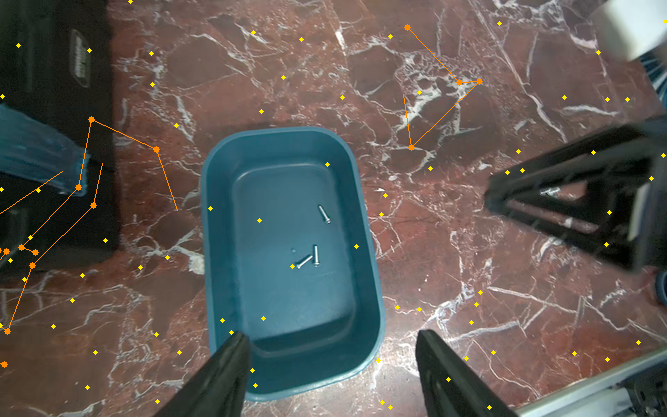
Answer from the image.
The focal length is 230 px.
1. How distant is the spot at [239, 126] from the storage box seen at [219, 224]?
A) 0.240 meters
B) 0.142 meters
B
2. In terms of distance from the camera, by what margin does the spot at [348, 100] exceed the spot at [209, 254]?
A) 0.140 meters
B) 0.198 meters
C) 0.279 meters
A
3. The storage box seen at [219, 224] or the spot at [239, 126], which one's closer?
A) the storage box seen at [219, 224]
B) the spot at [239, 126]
A
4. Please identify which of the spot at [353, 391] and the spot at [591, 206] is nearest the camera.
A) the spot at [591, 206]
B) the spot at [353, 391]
A
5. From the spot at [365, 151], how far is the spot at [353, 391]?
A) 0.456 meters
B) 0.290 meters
B
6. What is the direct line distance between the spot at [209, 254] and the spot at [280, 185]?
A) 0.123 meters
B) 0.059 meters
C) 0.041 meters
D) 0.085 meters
A
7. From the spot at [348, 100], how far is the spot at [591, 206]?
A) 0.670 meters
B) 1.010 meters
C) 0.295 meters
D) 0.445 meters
C
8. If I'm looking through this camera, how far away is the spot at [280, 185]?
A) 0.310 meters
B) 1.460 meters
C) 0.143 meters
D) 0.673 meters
A
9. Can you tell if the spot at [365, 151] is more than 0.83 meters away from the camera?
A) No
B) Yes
A
